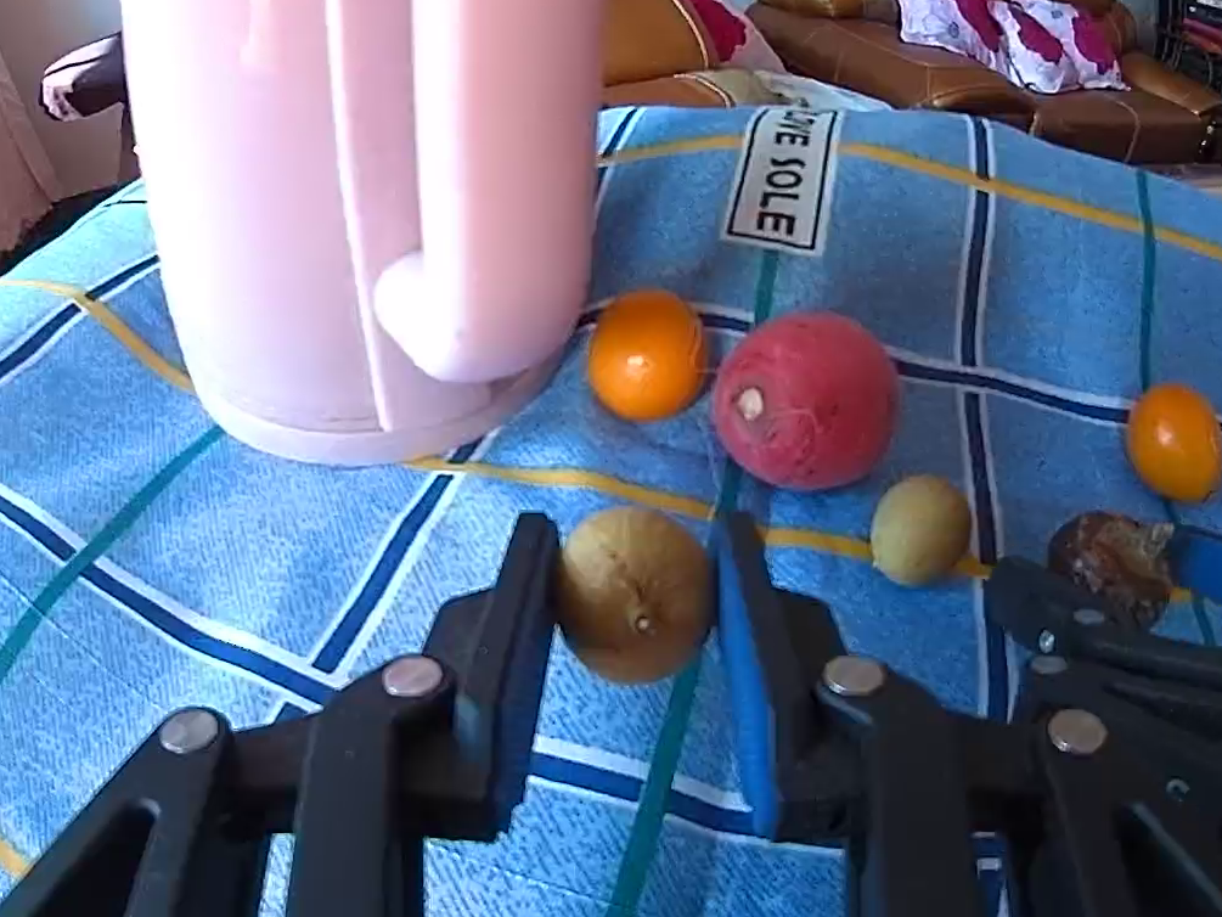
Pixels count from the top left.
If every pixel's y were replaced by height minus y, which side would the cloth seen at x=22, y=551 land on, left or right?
left

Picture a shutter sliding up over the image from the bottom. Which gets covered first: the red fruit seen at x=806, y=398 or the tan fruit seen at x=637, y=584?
the tan fruit

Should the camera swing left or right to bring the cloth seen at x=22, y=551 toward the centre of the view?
left

